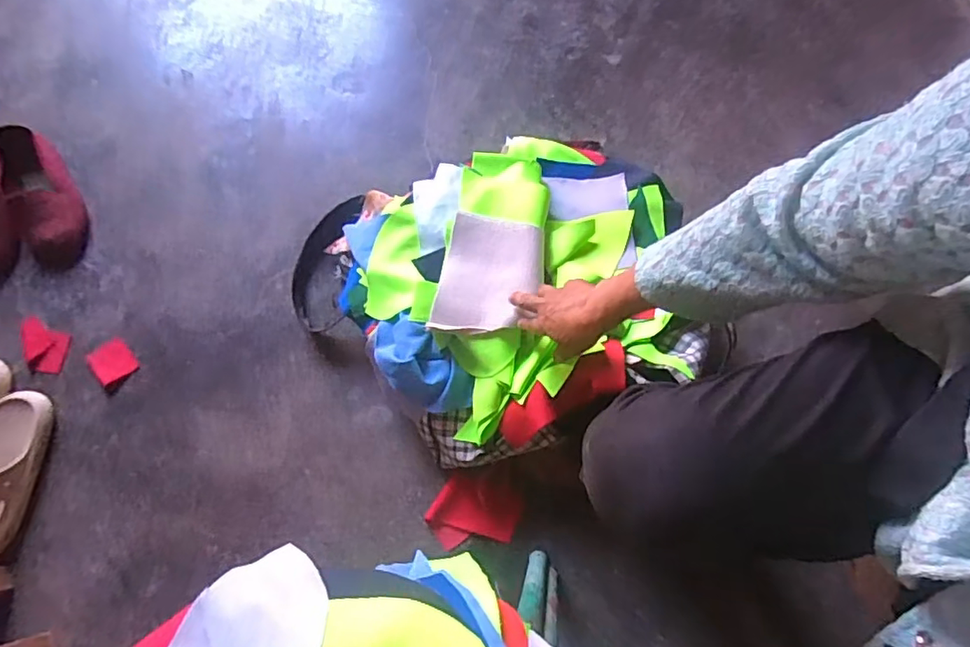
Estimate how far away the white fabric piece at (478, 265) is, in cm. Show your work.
Edge pixels: (505, 220), (476, 334)
True span ≈ 15.3 cm
Apparent span = √((505 - 476)² + (334 - 220)²) = 118 px
Focal length ≈ 560 px
Depth = focal length × true span / apparent span = 560 × 15.3 / 118 = 72.6 cm
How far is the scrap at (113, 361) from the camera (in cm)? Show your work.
Edge pixels: (94, 376), (131, 349)
True span ≈ 6.3 cm
Apparent span = √((131 - 94)² + (376 - 349)²) = 46 px
Depth = focal length × true span / apparent span = 560 × 6.3 / 46 = 76.7 cm
